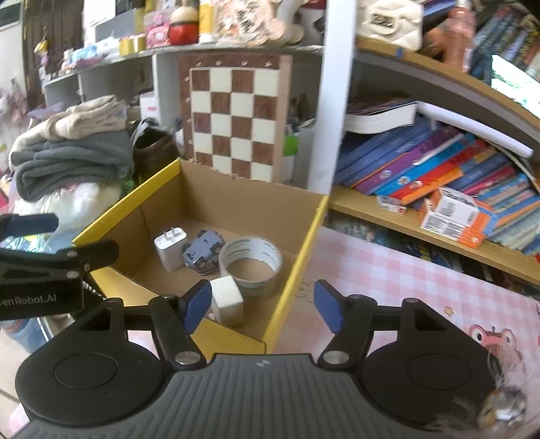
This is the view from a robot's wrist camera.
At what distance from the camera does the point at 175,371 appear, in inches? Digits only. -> 2.0
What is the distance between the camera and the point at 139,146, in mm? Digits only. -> 411
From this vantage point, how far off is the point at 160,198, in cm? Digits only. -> 36.3
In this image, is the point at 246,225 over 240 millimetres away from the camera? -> Yes.
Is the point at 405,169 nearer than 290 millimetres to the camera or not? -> No.
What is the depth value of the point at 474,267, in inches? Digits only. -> 18.6
